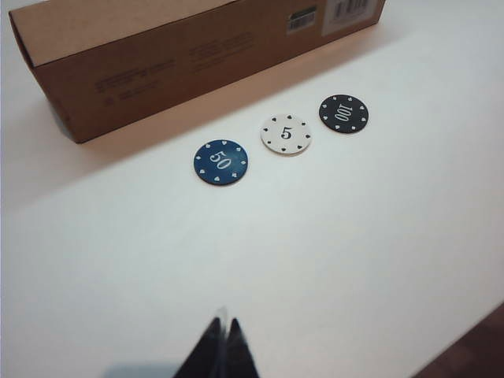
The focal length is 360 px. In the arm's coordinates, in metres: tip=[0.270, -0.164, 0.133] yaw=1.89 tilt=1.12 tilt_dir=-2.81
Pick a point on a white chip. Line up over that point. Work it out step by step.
White chip: at (285, 134)
Spot straight below the gripper: below the picture
Offset right in the picture ≈ 0.025 m
Offset up in the picture ≈ 0.165 m
Picture right, in the arm's axes = (cos(yaw), sin(yaw)) = (cos(1.89), sin(1.89)) = (-0.314, 0.949)
Picture up, in the arm's axes = (-sin(yaw), cos(yaw)) = (-0.949, -0.314)
Move = offset right × picture right + offset up × picture up = 0.025 × (-0.314, 0.949) + 0.165 × (-0.949, -0.314) = (-0.164, -0.028) m
Target = tip + move = (0.270, -0.164) + (-0.164, -0.028) = (0.106, -0.192) m
Length of the move = √((-0.164)² + (-0.028)²) = 0.166 m
Lined up before moving (within 0.02 m)? 0.166 ≥ 0.02, so no
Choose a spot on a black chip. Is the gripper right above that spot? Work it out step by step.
Black chip: at (342, 113)
Spot straight below the gripper: below the picture
Offset right in the picture ≈ 0.071 m
Offset up in the picture ≈ 0.189 m
Picture right, in the arm's axes = (cos(yaw), sin(yaw)) = (cos(1.89), sin(1.89)) = (-0.314, 0.949)
Picture up, in the arm's axes = (-sin(yaw), cos(yaw)) = (-0.949, -0.314)
Move = offset right × picture right + offset up × picture up = 0.071 × (-0.314, 0.949) + 0.189 × (-0.949, -0.314) = (-0.202, 0.008) m
Target = tip + move = (0.270, -0.164) + (-0.202, 0.008) = (0.068, -0.156) m
Length of the move = √((-0.202)² + 0.008²) = 0.202 m
Lined up (within 0.02 m)? 0.202 ≥ 0.02, so no
